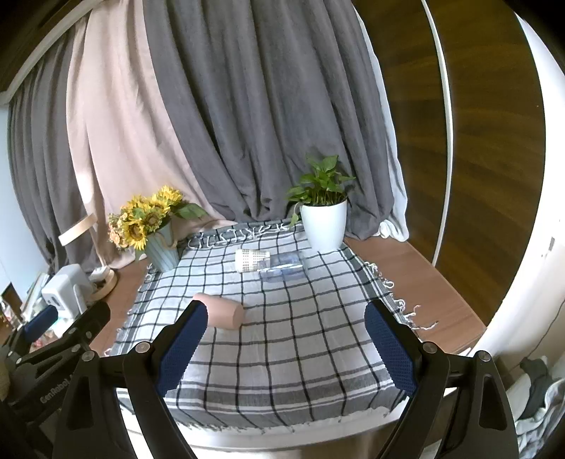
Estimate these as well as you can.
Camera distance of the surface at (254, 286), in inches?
About 21.8 inches.

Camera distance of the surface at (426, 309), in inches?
About 15.4 inches.

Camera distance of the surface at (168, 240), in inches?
About 25.2 inches.

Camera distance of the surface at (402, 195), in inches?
About 23.4 inches.

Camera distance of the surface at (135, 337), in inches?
About 16.5 inches.

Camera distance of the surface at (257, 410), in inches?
About 10.8 inches.

